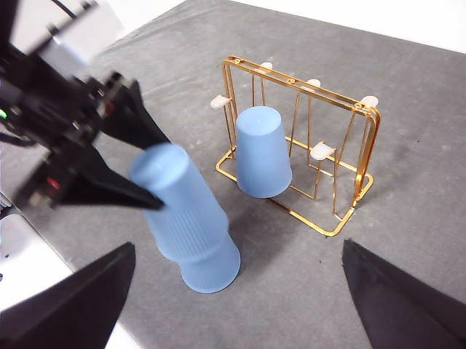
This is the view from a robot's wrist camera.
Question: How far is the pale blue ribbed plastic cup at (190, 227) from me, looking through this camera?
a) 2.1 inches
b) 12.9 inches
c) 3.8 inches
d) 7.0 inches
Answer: b

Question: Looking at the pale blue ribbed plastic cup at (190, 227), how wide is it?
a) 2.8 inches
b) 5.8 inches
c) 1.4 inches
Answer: a

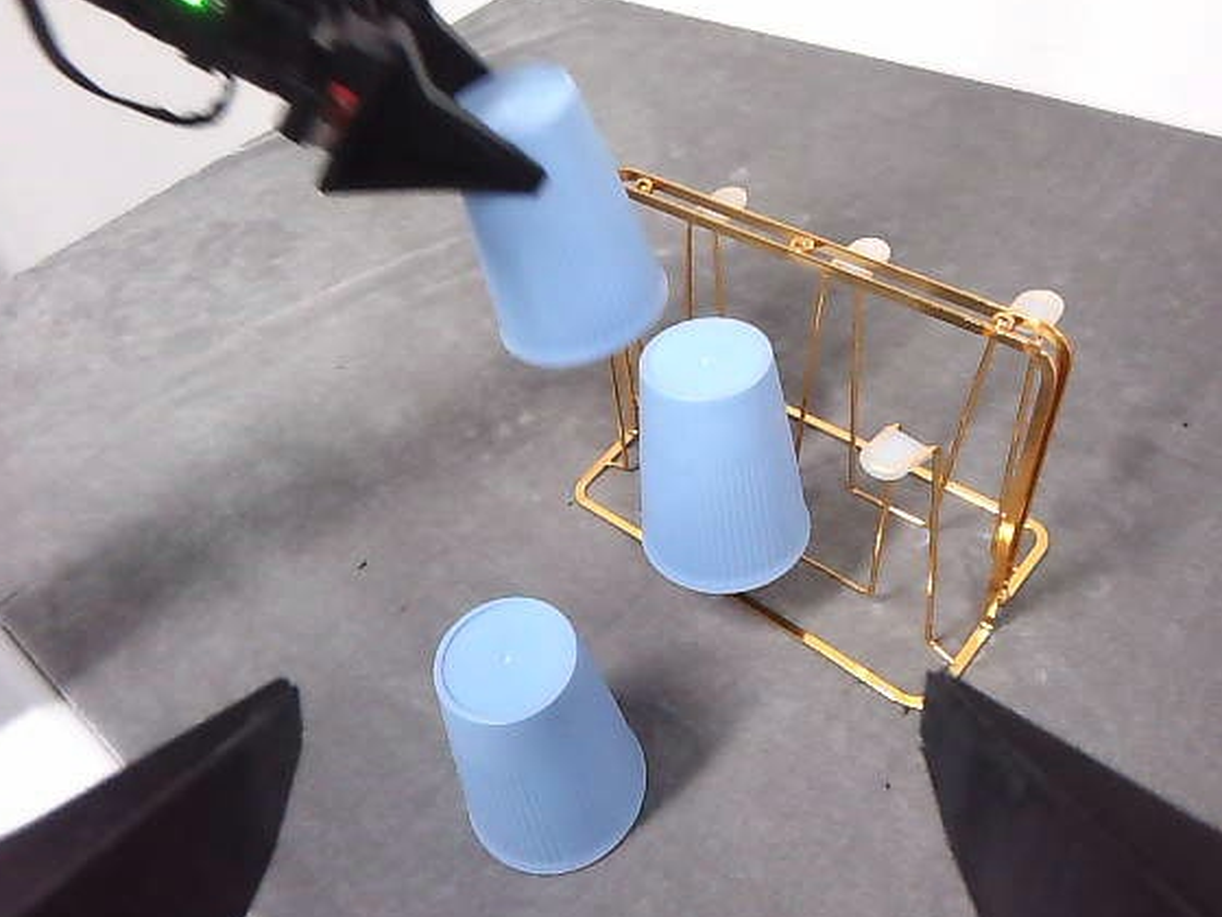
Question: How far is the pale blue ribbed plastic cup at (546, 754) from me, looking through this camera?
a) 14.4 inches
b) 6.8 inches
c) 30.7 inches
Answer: a

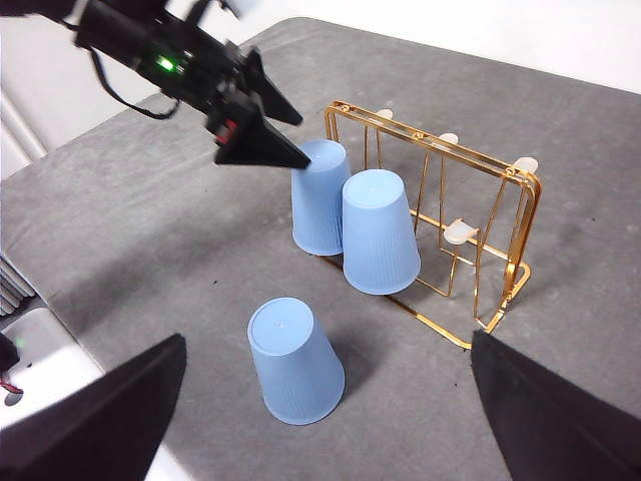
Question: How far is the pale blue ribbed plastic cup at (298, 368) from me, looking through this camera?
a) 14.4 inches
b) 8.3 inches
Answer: a

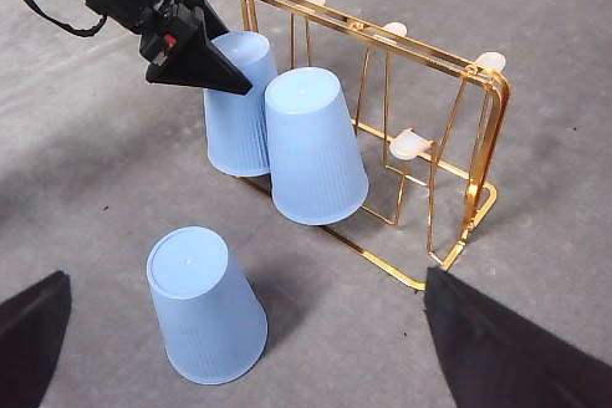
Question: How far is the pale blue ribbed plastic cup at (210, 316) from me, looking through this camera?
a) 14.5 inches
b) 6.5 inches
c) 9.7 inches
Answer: a

